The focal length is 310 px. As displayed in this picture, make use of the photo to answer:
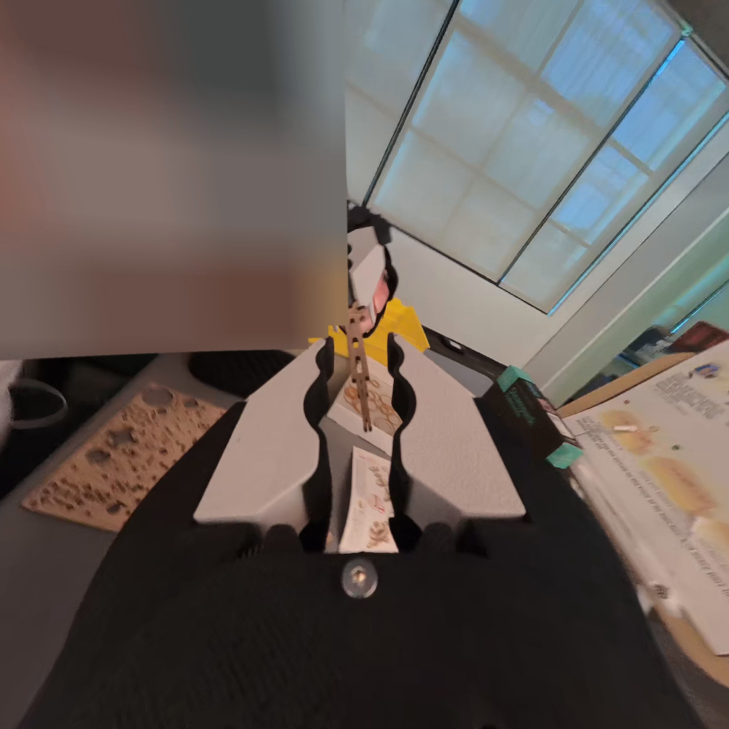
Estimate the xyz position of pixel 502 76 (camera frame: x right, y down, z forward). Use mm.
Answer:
(1035, -2157, 2294)

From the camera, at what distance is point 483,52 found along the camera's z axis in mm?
2218

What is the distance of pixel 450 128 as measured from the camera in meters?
2.45

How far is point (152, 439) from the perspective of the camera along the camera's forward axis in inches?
12.76

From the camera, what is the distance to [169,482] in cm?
7.0

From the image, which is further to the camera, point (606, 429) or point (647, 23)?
point (647, 23)

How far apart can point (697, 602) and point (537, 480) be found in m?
0.41

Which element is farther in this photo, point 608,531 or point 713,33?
point 713,33

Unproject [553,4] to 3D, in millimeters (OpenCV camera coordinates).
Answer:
(1293, -2467, 2098)

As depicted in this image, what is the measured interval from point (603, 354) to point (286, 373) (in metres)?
3.90

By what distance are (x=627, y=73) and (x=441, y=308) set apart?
2.17 m

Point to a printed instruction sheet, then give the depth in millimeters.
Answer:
(650, 473), 382 millimeters

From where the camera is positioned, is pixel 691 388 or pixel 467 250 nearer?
pixel 691 388

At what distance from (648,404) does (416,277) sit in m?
2.75

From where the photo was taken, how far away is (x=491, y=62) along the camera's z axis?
7.380 feet

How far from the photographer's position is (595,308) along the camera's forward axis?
121.20 inches

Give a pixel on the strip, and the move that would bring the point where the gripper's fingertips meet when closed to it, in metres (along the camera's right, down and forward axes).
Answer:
[360, 374], offset (-0.001, 0.018, 0.000)

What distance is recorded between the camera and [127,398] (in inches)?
13.73

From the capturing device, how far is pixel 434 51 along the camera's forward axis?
86.73 inches
